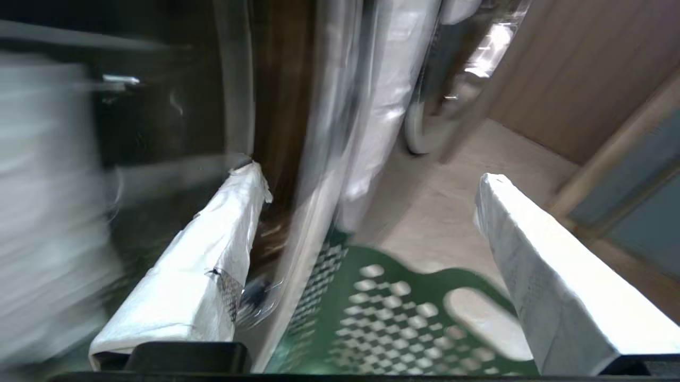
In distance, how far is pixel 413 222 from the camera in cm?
93.1

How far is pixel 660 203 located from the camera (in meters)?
0.764

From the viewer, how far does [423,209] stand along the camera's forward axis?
969mm

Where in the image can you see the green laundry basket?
(404,313)
